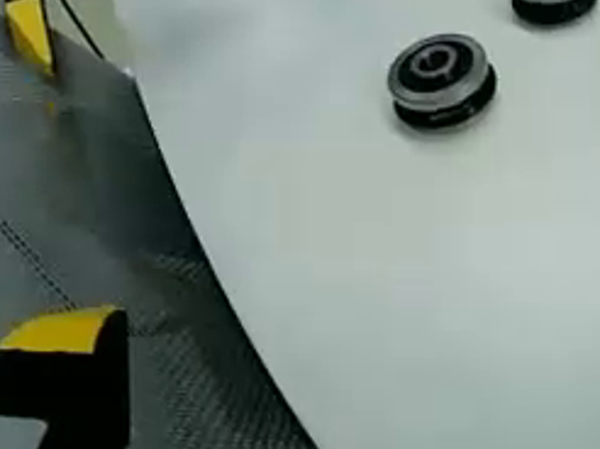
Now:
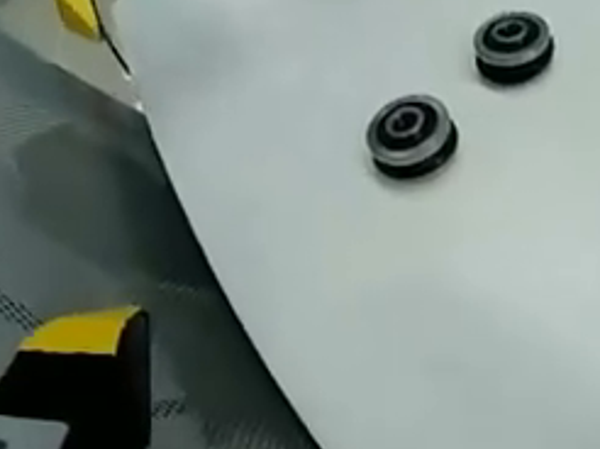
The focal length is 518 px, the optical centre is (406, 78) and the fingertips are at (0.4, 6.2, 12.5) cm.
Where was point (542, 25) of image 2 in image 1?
out of view
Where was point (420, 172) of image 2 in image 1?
[449, 120]
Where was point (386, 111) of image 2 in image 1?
[412, 49]
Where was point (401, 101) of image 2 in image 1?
[429, 40]
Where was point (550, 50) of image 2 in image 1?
out of view
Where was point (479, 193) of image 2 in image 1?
[520, 143]
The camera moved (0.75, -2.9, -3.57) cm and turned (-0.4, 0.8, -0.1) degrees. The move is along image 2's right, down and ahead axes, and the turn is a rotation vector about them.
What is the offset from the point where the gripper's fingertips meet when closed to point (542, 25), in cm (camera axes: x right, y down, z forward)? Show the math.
Match in image 1: out of view, so can't triangulate
Estimated depth ≈ 27.5 cm
Right of the camera ≈ 7.4 cm
Down from the camera ≈ -2.9 cm
From the fingertips = (right, down, depth) − fingertips = (7.4, -2.9, 27.5) − (0.4, 6.2, 12.5) = (7.0, -9.1, 15.0) cm
Between the fingers? no
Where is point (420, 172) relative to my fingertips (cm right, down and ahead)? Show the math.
Match in image 1: (449, 120)
Lens distortion: small
With the camera's turn undone = (449, 120) rotated by (0.4, -0.8, 0.1) degrees = (442, 116)
Parallax in y = 116 − 172 = -56 px
Pixels from centre = 116 − 78 = 38 px
Depth = (focal length × move down − pixels from centre × move ahead) ÷ parallax = (518 × (-2.9) − 38 × (-3.57)) ÷ (-56) = (-1502.2 − (-135.66)) ÷ (-56) = -1366.54 ÷ (-56) = 24.4 cm
Right of the camera = (x − centre x) × depth ÷ focal length = (420 − 406) × 24.4 ÷ 518 = 0.7 cm
Down from the camera = (y − centre y) × depth ÷ focal length = (172 − 78) × 24.4 ÷ 518 = 4.4 cm
From the fingertips = (right, down, depth) − fingertips = (0.7, 4.4, 24.4) − (0.4, 6.2, 12.5) = (0.3, -1.8, 11.9) cm
Between the fingers? no
